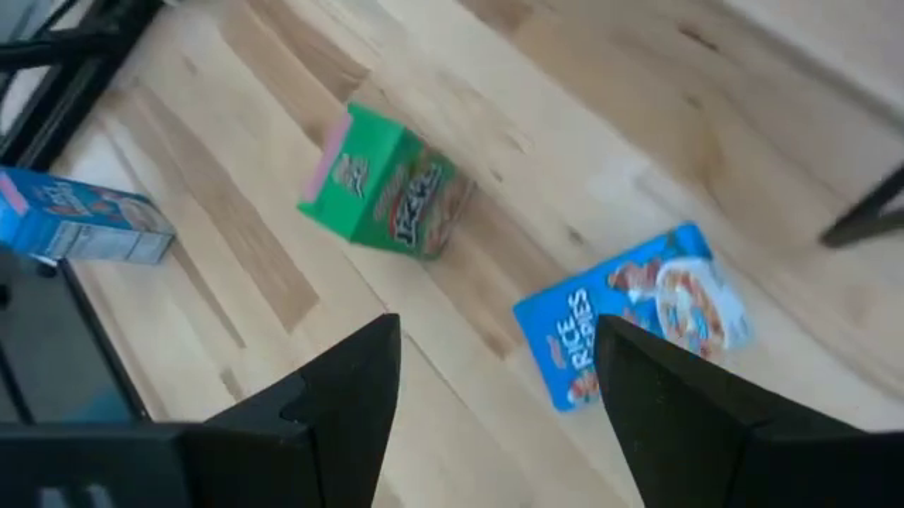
the green cereal box camera distance: 26.1 cm
the green cereal box physical width: 7.0 cm
